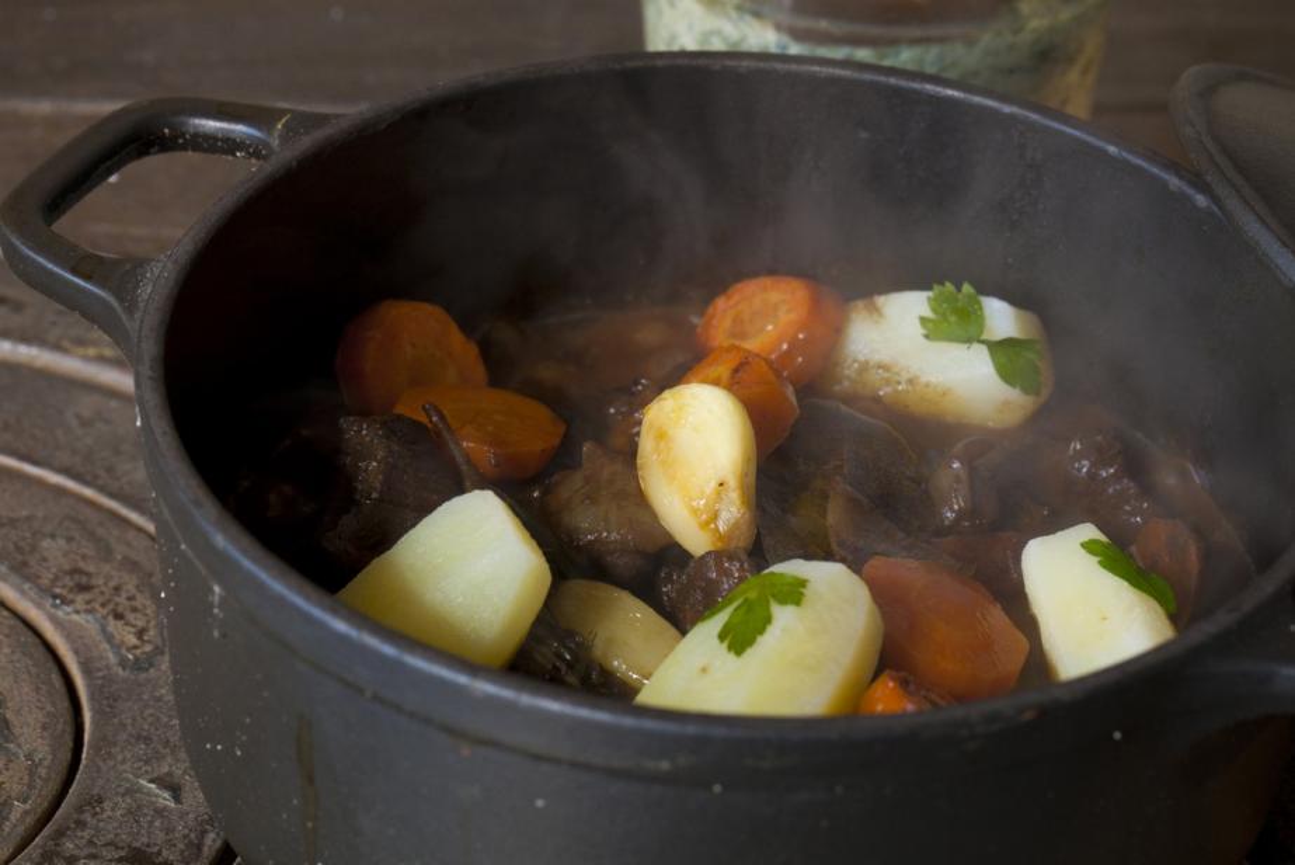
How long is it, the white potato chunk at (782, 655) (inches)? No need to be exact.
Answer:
About 2 in.
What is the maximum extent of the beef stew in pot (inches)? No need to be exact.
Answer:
About 8 in.
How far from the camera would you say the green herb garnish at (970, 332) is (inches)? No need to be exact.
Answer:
About 22 in.
